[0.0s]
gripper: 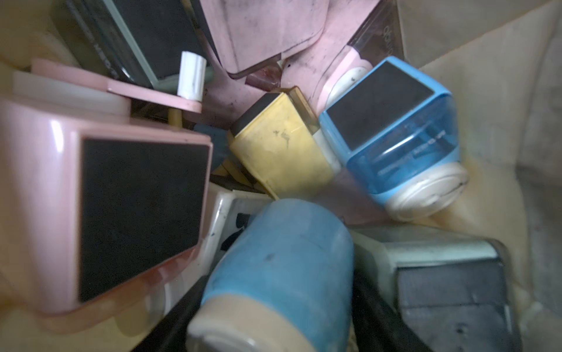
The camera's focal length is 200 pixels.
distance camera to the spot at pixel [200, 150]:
0.081m.
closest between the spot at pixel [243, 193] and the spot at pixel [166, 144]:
The spot at pixel [166, 144].
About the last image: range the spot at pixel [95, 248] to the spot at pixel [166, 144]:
0.035m.
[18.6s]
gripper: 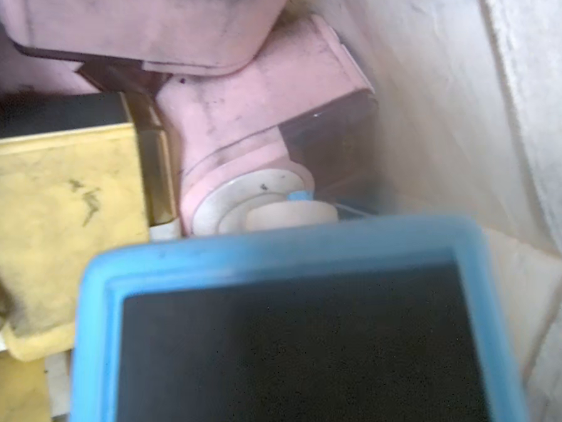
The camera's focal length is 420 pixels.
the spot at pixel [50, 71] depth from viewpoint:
0.156m.
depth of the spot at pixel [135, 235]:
0.141m.
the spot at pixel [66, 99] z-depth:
0.153m.
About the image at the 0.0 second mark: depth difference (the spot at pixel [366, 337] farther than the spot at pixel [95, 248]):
0.023m.
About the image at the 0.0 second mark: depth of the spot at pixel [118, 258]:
0.062m.
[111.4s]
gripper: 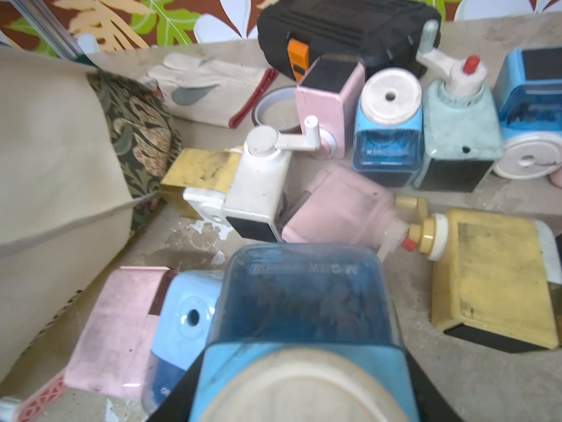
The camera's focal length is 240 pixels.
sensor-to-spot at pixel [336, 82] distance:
0.214m.
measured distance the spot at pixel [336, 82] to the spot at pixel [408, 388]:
0.217m.
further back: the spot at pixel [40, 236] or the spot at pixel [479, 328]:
The spot at pixel [40, 236].
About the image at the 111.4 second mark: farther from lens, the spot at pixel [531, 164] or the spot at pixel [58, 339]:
The spot at pixel [58, 339].
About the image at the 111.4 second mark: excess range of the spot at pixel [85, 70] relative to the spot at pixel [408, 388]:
0.143m.
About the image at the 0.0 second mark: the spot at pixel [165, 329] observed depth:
0.064m.
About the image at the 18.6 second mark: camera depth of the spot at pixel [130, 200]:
0.137m.
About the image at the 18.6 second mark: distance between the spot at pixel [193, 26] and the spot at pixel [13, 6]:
0.045m.
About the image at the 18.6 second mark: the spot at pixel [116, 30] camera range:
0.119m.
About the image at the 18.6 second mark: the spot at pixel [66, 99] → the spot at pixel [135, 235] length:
0.055m.
